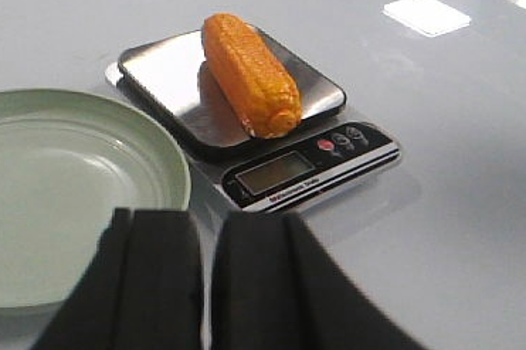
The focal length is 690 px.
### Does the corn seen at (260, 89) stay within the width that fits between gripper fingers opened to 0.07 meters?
yep

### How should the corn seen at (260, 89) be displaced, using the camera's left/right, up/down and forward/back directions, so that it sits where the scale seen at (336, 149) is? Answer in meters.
0.06 meters right, 0.04 meters down, 0.04 meters forward

